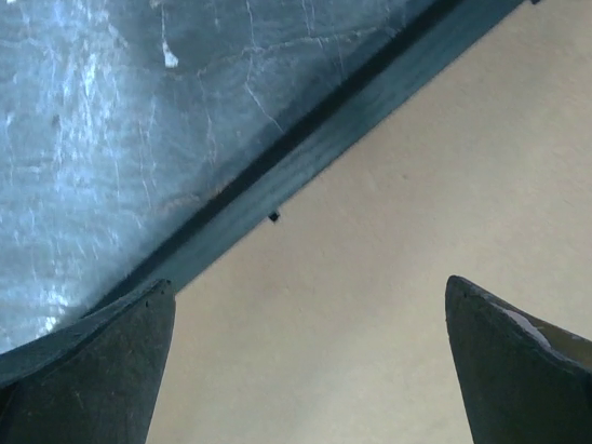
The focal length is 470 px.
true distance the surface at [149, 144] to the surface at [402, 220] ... 11.1 centimetres
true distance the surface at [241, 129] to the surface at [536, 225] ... 14.5 centimetres
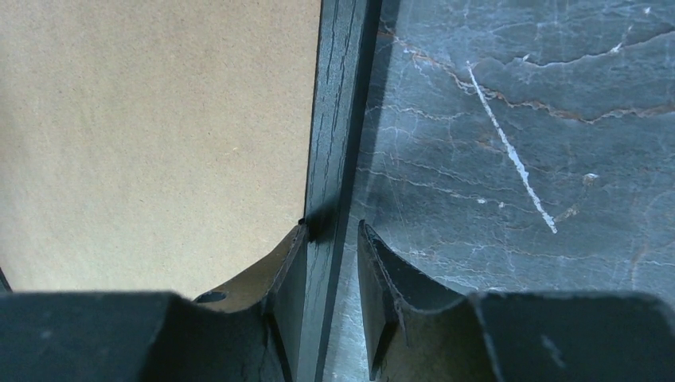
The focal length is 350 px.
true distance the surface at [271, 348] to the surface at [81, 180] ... 20.6 centimetres
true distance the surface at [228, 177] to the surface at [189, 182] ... 2.6 centimetres
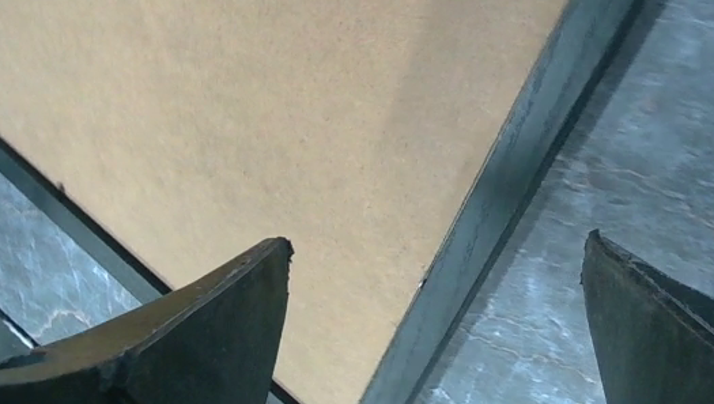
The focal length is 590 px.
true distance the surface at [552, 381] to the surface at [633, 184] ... 7.5 centimetres
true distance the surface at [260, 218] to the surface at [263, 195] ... 1.0 centimetres
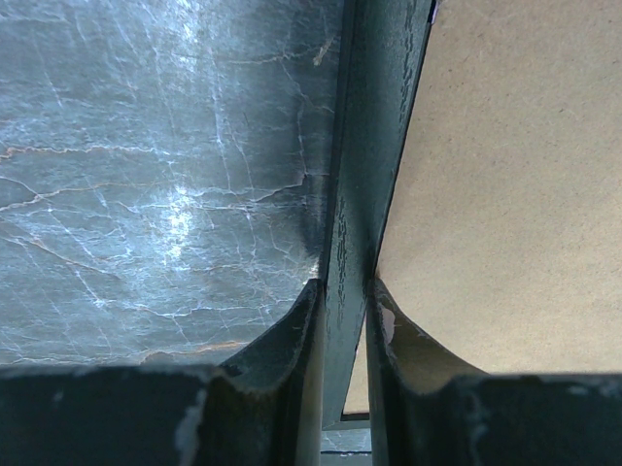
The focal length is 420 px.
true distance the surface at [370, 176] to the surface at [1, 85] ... 9.2 centimetres
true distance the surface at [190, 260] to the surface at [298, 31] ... 8.9 centimetres
